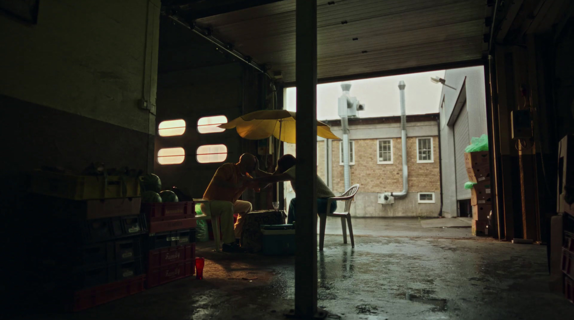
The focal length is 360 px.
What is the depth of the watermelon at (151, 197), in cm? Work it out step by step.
Endpoints: (141, 198), (161, 198)
Physical size ≈ 21.1 cm
Size in pixels = 161 − 141 = 20 px
Depth = focal length × physical size / size in pixels = 360 × 21.1 / 20 = 379.8 cm
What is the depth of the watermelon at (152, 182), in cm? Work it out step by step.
Endpoints: (139, 183), (161, 183)
Physical size ≈ 24.1 cm
Size in pixels = 161 − 139 = 22 px
Depth = focal length × physical size / size in pixels = 360 × 24.1 / 22 = 394.4 cm
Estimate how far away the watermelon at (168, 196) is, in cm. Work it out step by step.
Endpoints: (160, 196), (177, 196)
Physical size ≈ 19.5 cm
Size in pixels = 177 − 160 = 17 px
Depth = focal length × physical size / size in pixels = 360 × 19.5 / 17 = 412.9 cm
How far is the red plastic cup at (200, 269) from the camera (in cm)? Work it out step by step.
Endpoints: (199, 257), (199, 279)
Physical size ≈ 23.7 cm
Size in pixels = 279 − 257 = 22 px
Depth = focal length × physical size / size in pixels = 360 × 23.7 / 22 = 387.8 cm
